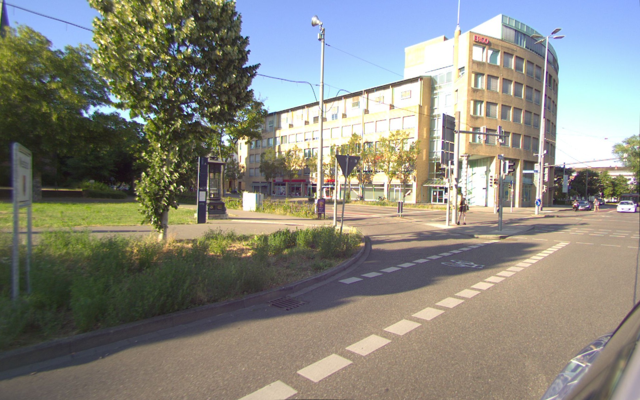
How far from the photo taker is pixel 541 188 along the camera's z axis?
5107cm

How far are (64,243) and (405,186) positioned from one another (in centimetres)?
5824

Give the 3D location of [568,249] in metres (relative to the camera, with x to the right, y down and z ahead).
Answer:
(7.54, 1.52, 9.87)

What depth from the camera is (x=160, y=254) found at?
24.4 feet

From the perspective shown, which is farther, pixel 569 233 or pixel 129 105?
pixel 569 233

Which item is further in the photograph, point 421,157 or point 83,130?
point 421,157

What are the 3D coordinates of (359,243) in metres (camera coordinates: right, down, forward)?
(1.25, 1.32, 9.58)

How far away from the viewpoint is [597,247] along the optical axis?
34.5 ft

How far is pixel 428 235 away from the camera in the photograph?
13.6m

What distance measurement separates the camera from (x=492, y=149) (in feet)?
147

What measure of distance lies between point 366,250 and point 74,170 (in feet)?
178

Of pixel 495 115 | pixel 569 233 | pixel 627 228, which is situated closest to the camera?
pixel 569 233

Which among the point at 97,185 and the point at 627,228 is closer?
the point at 627,228

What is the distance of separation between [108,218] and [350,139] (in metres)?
46.0

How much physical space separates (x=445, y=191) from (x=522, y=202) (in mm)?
10578

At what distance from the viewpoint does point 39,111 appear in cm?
2715

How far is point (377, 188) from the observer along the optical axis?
6460 centimetres

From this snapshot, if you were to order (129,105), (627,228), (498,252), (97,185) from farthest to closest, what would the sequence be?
(97,185)
(627,228)
(498,252)
(129,105)

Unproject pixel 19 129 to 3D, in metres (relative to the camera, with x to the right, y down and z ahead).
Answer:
(-25.61, -5.56, 28.63)

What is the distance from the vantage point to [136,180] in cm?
760

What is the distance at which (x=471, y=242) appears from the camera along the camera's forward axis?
11.4 meters

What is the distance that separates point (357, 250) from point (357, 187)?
198 feet

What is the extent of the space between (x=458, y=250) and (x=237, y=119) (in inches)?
286
